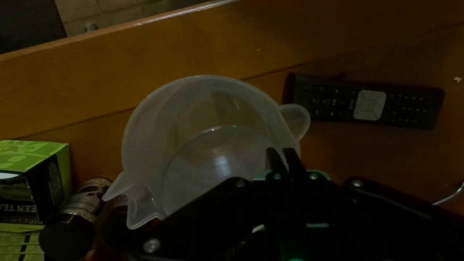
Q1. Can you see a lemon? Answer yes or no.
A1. No.

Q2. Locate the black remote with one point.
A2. [366, 103]

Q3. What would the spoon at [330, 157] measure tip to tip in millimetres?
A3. Not in view.

